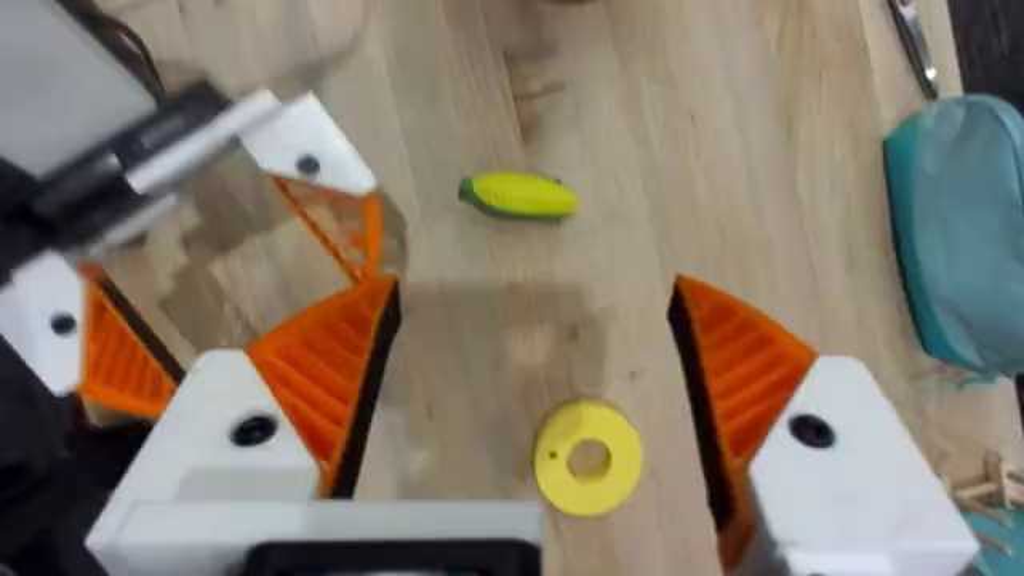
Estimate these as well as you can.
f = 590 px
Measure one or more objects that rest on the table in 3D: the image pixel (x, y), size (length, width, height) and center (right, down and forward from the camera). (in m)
1. yellow toy corn: [501, 194], [0.088, 0.033, 0.032], [0.004, -0.071, 0.457] m

